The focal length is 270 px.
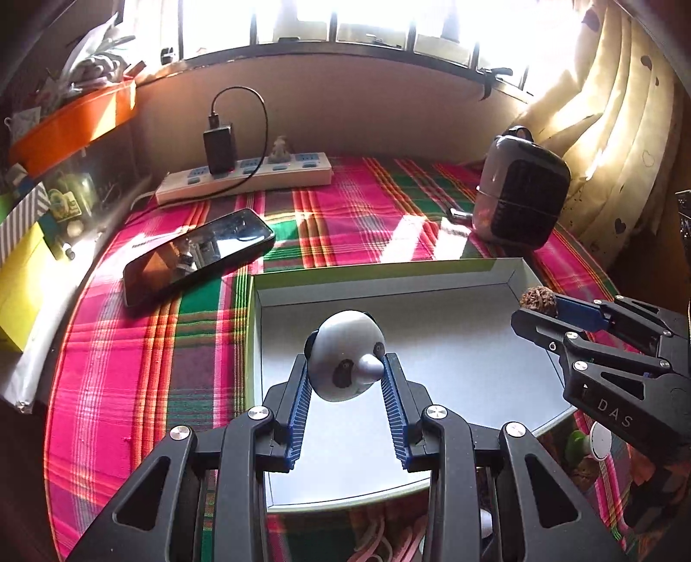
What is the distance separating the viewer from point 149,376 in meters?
0.149

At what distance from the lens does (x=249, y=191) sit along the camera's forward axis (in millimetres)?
321

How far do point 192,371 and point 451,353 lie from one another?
0.611 feet

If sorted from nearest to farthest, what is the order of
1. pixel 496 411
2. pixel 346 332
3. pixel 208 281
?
pixel 346 332
pixel 496 411
pixel 208 281

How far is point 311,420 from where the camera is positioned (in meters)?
0.144

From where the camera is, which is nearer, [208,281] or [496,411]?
[496,411]

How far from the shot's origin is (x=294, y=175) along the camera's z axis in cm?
32.2

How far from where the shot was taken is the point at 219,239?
9.25 inches

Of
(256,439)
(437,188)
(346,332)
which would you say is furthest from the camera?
(437,188)

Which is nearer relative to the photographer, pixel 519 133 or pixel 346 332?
pixel 346 332

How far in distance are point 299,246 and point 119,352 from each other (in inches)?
7.58

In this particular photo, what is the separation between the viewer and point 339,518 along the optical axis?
0.352ft

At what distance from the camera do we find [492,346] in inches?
7.34

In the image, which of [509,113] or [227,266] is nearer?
[227,266]

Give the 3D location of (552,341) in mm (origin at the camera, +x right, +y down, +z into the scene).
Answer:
(114, 27, 113)

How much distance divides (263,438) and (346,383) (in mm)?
44

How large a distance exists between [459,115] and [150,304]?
57.7 centimetres

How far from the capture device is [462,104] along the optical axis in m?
0.385

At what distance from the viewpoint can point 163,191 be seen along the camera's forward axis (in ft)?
0.934

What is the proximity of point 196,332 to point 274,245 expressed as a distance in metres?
0.113

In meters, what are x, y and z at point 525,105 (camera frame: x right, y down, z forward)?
(0.394, -0.411, 0.369)

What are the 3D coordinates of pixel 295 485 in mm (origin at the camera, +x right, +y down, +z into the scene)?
(-27, 106, 117)

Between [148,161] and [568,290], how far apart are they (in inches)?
28.73
